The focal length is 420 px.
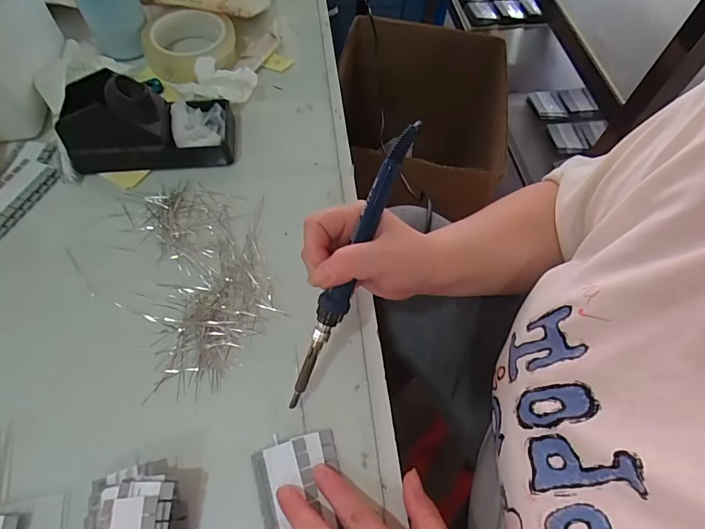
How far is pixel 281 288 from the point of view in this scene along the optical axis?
37.5cm

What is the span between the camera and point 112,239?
39.5 centimetres

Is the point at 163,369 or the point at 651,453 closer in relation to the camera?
the point at 651,453

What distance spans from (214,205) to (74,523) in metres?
0.27

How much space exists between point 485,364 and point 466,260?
17.0 cm

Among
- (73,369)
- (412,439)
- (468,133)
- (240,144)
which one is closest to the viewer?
(73,369)

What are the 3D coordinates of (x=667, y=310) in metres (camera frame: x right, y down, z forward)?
(0.166, 0.024, 0.223)

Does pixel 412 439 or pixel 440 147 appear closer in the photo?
pixel 412 439

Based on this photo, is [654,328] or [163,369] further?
[163,369]

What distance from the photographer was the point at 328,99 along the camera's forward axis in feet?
1.67

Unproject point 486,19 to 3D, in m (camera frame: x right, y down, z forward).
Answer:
(0.447, -0.817, 1.419)

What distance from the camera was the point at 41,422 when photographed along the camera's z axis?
1.022ft

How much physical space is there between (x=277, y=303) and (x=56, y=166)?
0.28 metres

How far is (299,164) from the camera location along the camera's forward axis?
44.9 cm

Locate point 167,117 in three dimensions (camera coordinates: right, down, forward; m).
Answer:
(-0.190, -0.151, 0.437)

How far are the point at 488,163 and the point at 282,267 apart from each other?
1127mm

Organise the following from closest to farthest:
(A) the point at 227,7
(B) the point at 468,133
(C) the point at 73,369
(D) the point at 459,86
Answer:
(C) the point at 73,369 → (A) the point at 227,7 → (D) the point at 459,86 → (B) the point at 468,133

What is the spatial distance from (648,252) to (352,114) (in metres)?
1.05

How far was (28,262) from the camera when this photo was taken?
379 millimetres

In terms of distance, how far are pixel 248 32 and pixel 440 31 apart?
2.130 feet

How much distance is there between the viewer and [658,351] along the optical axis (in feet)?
0.74

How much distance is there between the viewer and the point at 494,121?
122.3cm

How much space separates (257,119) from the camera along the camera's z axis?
1.569 ft
